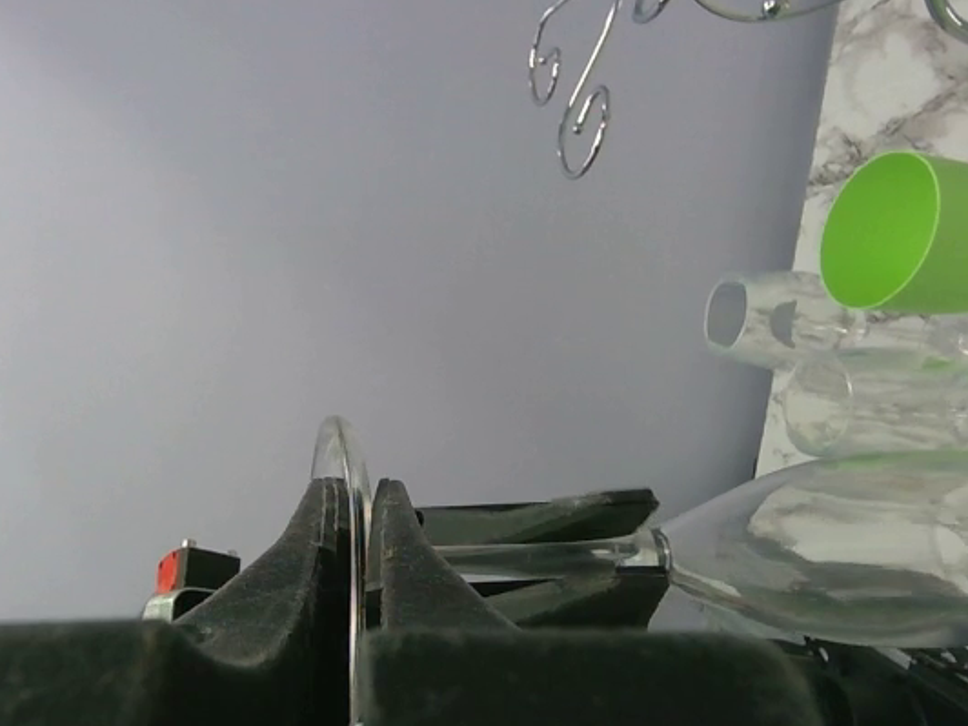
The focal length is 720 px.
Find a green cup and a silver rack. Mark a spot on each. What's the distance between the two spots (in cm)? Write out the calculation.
Green cup: pixel (894, 246), depth ≈ 39.7 cm
Silver rack: pixel (579, 110), depth ≈ 72.0 cm
Difference across the image ≈ 23.0 cm
Depth difference = 72.0 - 39.7 = 32.3 cm
Straight-line distance = √(difference across the image² + depth difference²) = √(23.0² + 32.3²) = 39.7 cm
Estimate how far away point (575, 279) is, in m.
0.745
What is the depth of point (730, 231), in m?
0.746
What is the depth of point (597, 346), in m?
0.757
